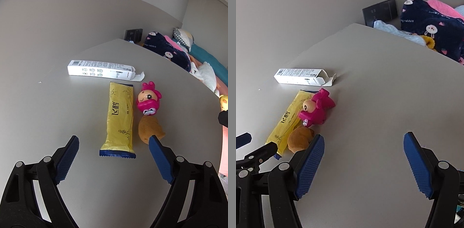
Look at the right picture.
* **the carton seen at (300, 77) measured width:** 3.6 cm
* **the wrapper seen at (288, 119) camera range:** 23.3 cm
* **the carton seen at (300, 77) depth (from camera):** 28.9 cm
